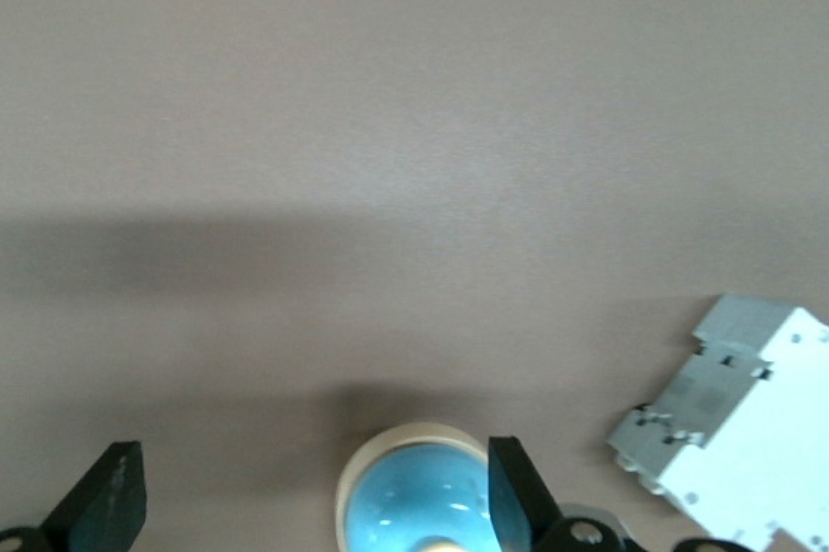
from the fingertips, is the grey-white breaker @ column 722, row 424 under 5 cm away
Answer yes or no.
No
